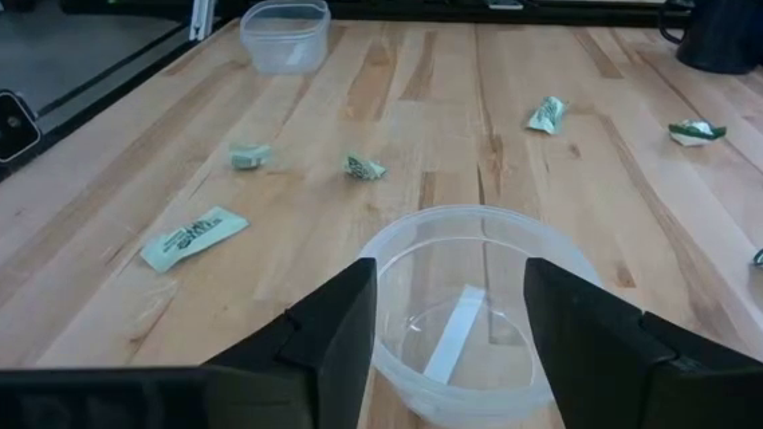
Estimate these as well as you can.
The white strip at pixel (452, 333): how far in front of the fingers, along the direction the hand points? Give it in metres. ~0.095 m
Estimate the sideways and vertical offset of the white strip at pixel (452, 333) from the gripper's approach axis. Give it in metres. right by 0.006 m and down by 0.086 m
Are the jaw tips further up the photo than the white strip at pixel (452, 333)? yes
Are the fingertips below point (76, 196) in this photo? yes
